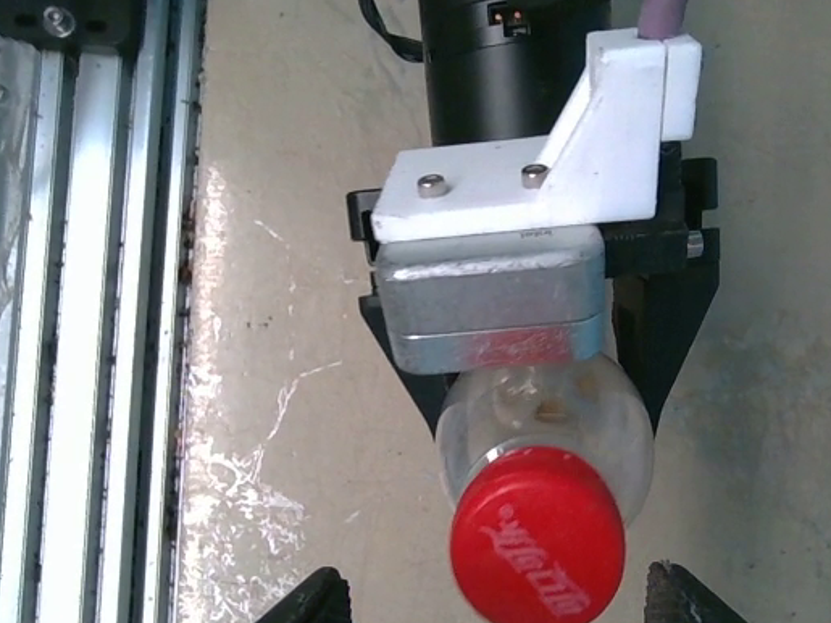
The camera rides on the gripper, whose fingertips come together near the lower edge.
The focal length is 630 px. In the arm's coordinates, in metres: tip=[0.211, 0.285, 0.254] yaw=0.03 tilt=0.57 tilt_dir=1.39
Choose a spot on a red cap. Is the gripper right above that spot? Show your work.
Red cap: pixel (538, 543)
Where the gripper would land: (492, 584)
Gap right in the picture ≈ 0.007 m
Gap up in the picture ≈ 0.007 m
Picture right, in the arm's axes = (cos(yaw), sin(yaw)) = (cos(0.03), sin(0.03)) = (1.000, 0.030)
Picture up, in the arm's axes = (-sin(yaw), cos(yaw)) = (-0.030, 1.000)
Move = gap right × picture right + gap up × picture up = 0.007 × (1.000, 0.030) + 0.007 × (-0.030, 1.000) = (0.007, 0.007) m
New position = tip + move = (0.211, 0.285) + (0.007, 0.007) = (0.218, 0.292) m
Distance to move = √(0.007² + 0.007²) = 0.010 m
Lined up (within 0.02 m)? 0.010 < 0.02, so yes
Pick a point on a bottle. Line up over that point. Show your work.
Bottle: pixel (501, 426)
Where the gripper would land: (492, 584)
Gap right in the picture ≈ 0.006 m
Gap up in the picture ≈ 0.026 m
Picture right, in the arm's axes = (cos(yaw), sin(yaw)) = (cos(0.03), sin(0.03)) = (1.000, 0.030)
Picture up, in the arm's axes = (-sin(yaw), cos(yaw)) = (-0.030, 1.000)
Move = gap right × picture right + gap up × picture up = 0.006 × (1.000, 0.030) + 0.026 × (-0.030, 1.000) = (0.005, 0.026) m
New position = tip + move = (0.211, 0.285) + (0.005, 0.026) = (0.216, 0.311) m
Distance to move = √(0.005² + 0.026²) = 0.026 m
Lined up already (within 0.02 m)? 0.026 ≥ 0.02, so no
